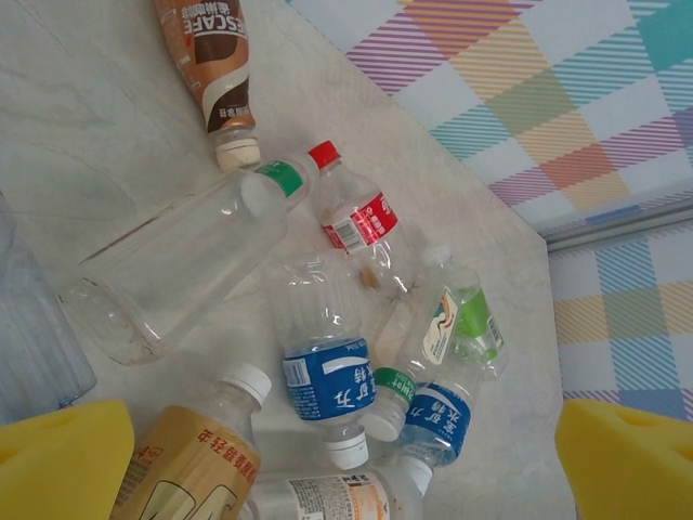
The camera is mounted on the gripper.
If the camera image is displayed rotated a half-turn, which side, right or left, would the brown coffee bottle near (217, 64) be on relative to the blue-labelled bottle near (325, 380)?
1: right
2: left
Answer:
1
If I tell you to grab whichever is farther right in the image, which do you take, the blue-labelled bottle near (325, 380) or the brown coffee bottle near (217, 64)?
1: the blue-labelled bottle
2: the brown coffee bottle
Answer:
1
